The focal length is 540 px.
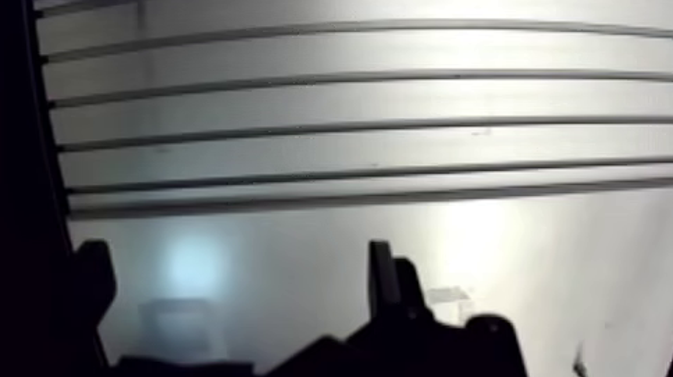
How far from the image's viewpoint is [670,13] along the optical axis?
487 mm

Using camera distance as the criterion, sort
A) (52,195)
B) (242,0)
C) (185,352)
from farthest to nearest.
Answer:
(185,352) → (52,195) → (242,0)

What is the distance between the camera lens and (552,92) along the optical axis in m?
0.522

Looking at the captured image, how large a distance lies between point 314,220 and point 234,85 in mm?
163

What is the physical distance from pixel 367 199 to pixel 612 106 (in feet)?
0.958

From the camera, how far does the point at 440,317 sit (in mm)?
602

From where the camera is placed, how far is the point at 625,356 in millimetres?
644

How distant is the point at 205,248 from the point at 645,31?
54.7 centimetres

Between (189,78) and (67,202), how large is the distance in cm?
20.9

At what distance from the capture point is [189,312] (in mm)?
598

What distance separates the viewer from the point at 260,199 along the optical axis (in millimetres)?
559

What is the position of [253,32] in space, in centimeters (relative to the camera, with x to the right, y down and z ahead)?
(-8.0, -15.2, 50.1)

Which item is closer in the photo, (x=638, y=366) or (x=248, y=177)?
(x=248, y=177)

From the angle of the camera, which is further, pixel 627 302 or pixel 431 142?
pixel 627 302

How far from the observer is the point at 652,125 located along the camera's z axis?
53.6cm

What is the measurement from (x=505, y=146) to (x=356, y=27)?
19.9cm

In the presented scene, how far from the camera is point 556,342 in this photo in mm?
630

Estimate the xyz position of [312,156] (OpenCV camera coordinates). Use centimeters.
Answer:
(-2.5, -3.2, 54.3)

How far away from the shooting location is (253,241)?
1.859 ft

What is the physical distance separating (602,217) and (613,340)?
0.195 m

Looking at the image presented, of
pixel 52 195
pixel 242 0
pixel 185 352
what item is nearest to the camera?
pixel 242 0

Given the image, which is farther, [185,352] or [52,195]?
[185,352]

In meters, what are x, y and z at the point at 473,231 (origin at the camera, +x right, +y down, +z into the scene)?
(0.149, 0.047, 0.569)
